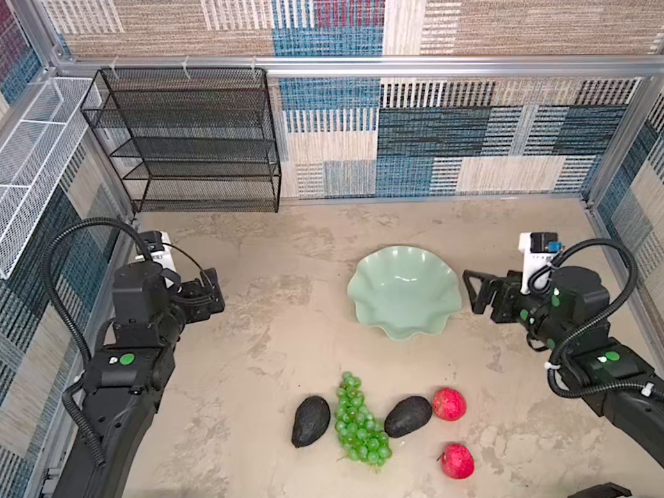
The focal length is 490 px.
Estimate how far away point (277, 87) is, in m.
1.032
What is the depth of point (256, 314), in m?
1.028
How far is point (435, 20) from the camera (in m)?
0.916
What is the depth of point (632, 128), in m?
1.092
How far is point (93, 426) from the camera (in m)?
0.486
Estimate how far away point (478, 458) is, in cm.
83.4
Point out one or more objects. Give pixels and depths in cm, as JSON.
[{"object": "black wire shelf rack", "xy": [180, 139], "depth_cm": 112.5}]
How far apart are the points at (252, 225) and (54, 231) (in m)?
0.420
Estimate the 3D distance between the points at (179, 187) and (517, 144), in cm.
83.6
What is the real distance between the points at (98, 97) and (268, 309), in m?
0.540
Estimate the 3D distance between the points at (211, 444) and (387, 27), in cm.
83.5
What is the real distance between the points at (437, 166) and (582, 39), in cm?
40.3
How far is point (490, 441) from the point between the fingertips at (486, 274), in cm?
30.0
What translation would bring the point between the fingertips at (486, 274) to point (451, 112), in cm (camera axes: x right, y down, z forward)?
0.2, -34.8, 27.2
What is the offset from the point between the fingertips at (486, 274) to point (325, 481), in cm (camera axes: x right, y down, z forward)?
-27.2, 35.2, 0.8
